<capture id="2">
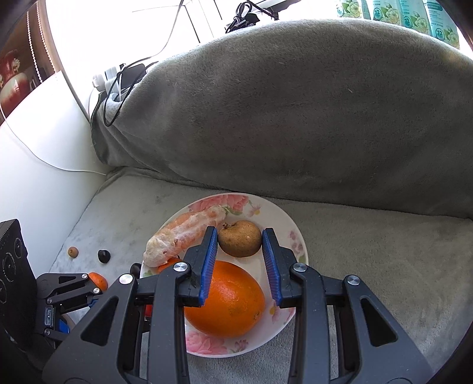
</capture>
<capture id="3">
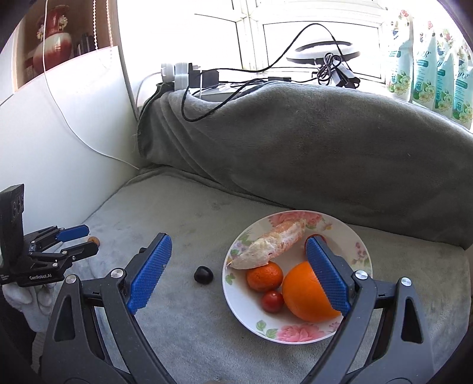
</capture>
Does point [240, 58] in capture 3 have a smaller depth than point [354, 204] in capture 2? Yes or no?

No

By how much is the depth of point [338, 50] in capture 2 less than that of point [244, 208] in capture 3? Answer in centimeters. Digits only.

23.4

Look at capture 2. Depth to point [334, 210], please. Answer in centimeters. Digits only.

19.3

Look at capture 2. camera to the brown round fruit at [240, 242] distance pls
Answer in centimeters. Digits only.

11.1

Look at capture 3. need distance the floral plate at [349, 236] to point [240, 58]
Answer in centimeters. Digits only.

100.6

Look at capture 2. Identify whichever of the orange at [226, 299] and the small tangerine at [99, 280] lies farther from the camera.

small tangerine

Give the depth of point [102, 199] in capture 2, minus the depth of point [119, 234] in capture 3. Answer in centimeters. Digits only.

8.9

